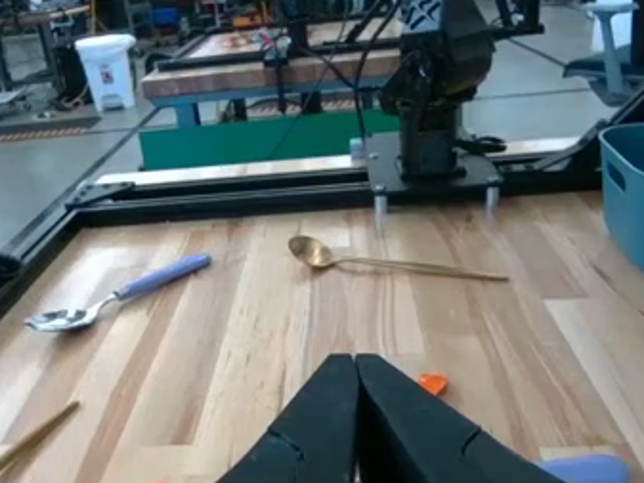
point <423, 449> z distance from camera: 6.8 cm
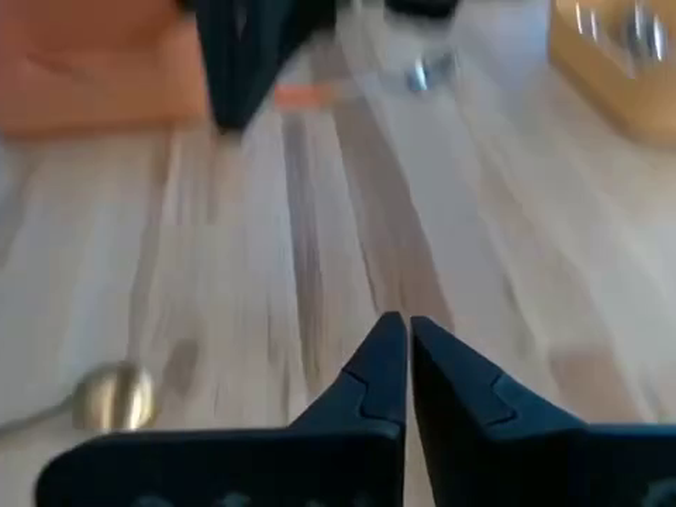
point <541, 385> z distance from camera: 23.5 cm
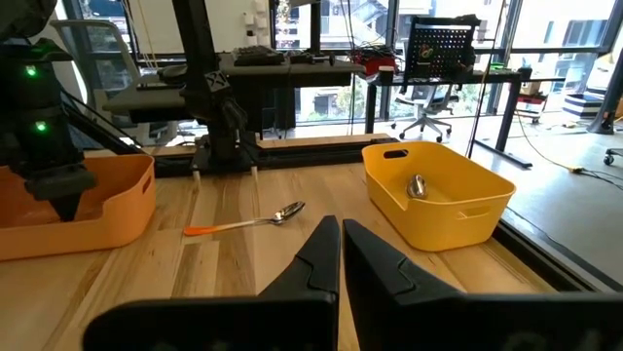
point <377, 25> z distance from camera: 335.1 cm
